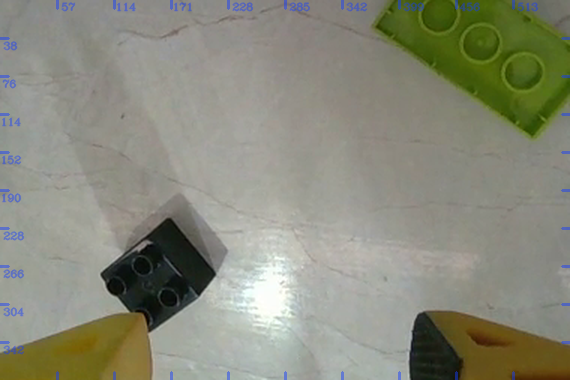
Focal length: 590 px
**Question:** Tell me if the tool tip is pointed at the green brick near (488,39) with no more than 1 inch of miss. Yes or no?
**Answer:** No.

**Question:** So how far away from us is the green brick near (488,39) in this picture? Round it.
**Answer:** It's roughly 7 inches from the lens.

